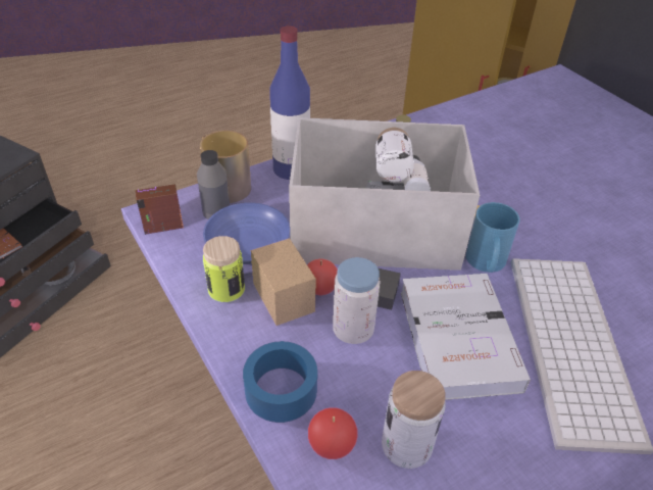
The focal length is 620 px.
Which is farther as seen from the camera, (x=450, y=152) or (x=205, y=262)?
(x=450, y=152)

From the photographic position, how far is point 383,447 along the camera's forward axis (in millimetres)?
831

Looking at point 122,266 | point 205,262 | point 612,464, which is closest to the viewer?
point 612,464

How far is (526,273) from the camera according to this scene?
106.3 cm

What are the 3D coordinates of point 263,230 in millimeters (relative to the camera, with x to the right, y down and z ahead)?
(-116, -27, 1143)

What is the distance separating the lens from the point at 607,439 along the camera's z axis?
84.0 centimetres

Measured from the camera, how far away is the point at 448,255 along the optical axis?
106.4 centimetres

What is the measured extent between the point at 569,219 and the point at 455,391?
490mm

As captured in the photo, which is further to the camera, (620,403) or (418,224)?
(418,224)

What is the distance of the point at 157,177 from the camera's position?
2686 millimetres

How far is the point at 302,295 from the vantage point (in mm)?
967

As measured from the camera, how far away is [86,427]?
1823 millimetres

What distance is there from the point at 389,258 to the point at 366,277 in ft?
0.649

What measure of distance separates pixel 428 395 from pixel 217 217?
0.550m

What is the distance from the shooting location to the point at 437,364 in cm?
90.0

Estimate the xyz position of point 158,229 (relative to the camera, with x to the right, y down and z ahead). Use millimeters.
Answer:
(-308, -29, 1133)

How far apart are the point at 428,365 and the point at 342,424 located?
0.170 metres

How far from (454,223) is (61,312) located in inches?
63.28

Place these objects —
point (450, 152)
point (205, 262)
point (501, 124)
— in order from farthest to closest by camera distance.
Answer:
point (501, 124)
point (450, 152)
point (205, 262)

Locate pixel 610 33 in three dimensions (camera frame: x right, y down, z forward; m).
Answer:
(0.684, -0.510, 1.488)

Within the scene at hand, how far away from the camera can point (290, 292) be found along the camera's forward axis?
3.112ft

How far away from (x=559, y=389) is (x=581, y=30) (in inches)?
41.10
